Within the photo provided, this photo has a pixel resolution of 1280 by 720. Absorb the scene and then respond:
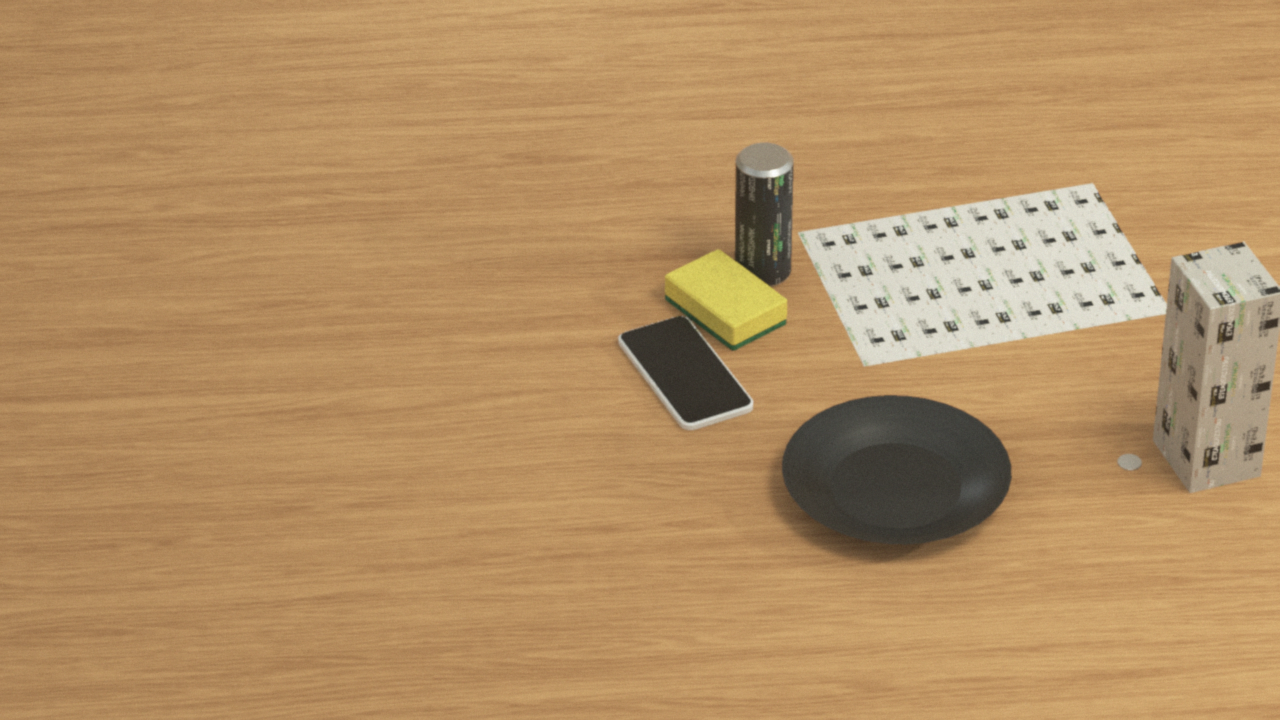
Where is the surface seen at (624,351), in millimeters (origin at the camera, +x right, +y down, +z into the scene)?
(-14, -8, 3347)

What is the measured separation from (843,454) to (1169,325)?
307mm

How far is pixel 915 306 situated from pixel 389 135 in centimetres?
57.5

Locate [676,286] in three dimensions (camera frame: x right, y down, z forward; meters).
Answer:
(0.034, -0.068, 3.382)

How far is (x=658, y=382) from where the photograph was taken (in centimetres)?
330.2

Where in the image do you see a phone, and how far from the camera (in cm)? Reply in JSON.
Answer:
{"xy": [685, 373], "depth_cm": 331.2}

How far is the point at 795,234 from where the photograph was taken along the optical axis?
348.7cm

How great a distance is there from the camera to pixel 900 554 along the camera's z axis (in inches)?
123.28

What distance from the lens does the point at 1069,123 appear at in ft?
11.892

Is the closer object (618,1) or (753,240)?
(753,240)

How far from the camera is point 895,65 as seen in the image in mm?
3707

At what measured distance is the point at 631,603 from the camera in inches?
121.52

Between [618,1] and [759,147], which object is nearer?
[759,147]

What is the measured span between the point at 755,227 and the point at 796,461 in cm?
27.6

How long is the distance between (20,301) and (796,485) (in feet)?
2.526

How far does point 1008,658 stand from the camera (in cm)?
303.0

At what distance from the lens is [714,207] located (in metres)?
3.522

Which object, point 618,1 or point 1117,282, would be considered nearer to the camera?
point 1117,282

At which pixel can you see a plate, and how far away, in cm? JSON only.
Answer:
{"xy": [896, 469], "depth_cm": 321.2}
